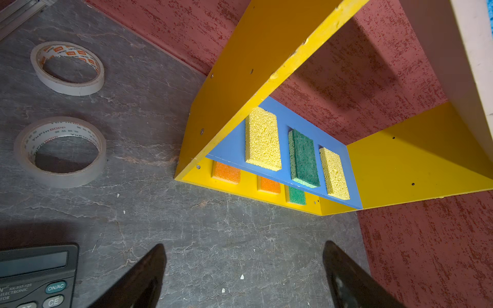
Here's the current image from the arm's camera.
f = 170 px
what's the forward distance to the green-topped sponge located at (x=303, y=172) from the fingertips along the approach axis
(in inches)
9.7 in
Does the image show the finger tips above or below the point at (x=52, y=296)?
Above
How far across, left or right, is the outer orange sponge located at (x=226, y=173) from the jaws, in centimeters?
Left 3.8 cm
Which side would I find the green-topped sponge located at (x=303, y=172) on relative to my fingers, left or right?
Right
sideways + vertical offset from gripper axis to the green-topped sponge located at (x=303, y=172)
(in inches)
Right 5.1 in / down 4.3 in
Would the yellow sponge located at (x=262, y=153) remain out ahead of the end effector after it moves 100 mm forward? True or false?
True
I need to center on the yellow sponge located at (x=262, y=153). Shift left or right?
Right
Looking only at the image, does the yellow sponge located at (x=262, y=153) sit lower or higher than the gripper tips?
Higher
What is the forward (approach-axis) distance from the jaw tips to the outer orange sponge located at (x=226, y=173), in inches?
11.2 in
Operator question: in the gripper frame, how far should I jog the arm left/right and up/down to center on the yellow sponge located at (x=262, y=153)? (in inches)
Right 1.4 in / down 2.2 in
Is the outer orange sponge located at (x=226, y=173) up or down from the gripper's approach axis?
Down
